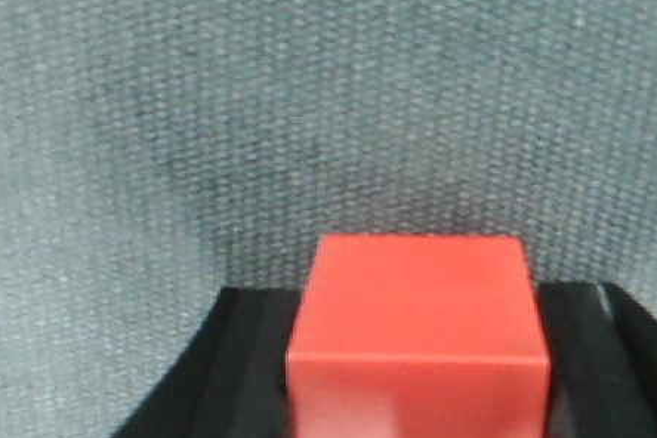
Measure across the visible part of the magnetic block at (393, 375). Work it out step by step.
Physical size ≈ 3.3 cm
Opposite edges: (287, 375), (548, 375)
Size in the image = 548 - 287 = 261 px
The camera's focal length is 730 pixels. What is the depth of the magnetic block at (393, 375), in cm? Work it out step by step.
Depth = focal length * physical size / size in the image = 730 * 3.3 / 261 = 9.2 cm
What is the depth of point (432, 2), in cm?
10.8
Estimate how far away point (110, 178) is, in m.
0.119
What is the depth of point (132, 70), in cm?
11.3
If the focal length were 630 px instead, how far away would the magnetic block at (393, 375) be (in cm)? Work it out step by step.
Depth = focal length * physical size / size in the image = 630 * 3.3 / 261 = 8.0 cm
